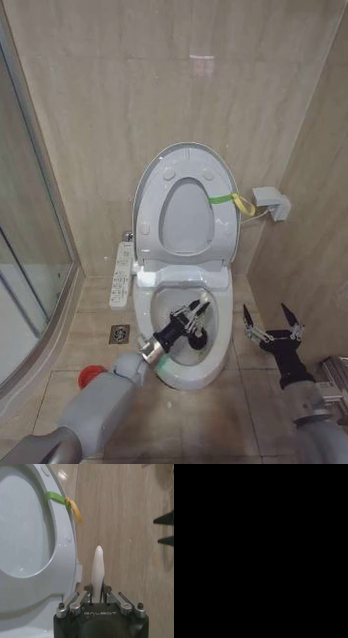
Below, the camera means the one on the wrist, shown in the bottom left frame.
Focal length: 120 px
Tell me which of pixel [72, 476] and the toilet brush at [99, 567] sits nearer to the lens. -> the toilet brush at [99, 567]
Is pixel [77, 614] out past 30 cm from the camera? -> nope
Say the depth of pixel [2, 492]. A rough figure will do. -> 38 cm
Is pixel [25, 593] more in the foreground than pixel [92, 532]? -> yep
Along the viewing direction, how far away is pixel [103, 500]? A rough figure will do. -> 84 cm
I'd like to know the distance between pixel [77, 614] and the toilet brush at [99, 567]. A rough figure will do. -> 9 cm
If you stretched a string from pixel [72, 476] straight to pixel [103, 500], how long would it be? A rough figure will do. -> 39 cm
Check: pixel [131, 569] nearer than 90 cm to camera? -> yep
